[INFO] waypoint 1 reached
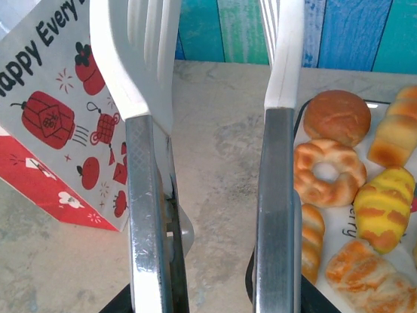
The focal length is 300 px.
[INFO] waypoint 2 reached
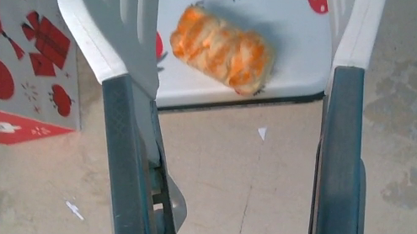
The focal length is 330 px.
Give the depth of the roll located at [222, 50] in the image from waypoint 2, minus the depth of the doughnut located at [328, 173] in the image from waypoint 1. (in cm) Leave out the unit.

-8.5

